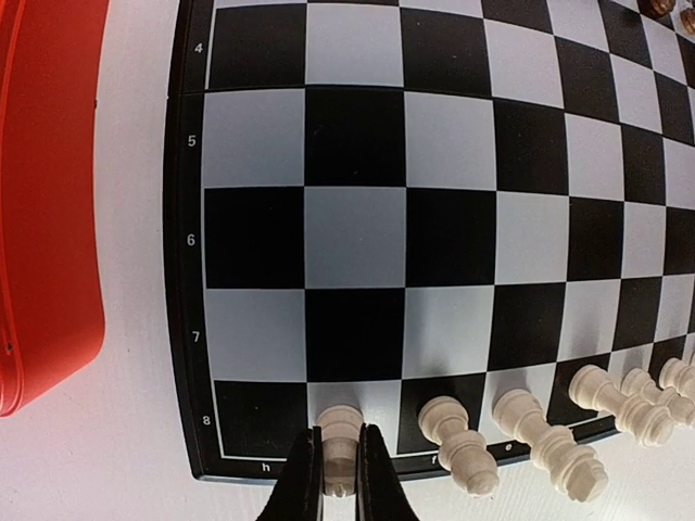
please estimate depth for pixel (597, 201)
11.7 cm
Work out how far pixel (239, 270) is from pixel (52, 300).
6.5 cm
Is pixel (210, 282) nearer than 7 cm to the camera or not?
No
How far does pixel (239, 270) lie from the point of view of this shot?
11.3 cm
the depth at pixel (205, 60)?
10.6 cm
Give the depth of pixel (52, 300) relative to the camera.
9.4 cm
